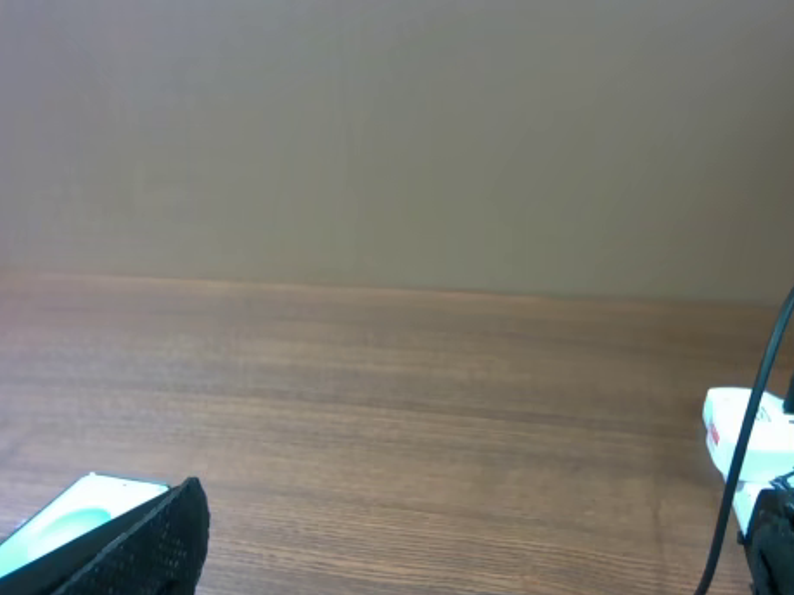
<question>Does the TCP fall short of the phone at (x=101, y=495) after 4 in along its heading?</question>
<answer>yep</answer>
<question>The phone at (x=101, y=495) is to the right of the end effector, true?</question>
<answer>nope</answer>
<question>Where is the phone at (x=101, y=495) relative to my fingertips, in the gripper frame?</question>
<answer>9.3 in to the left / 7.0 in down / 7.6 in forward</answer>
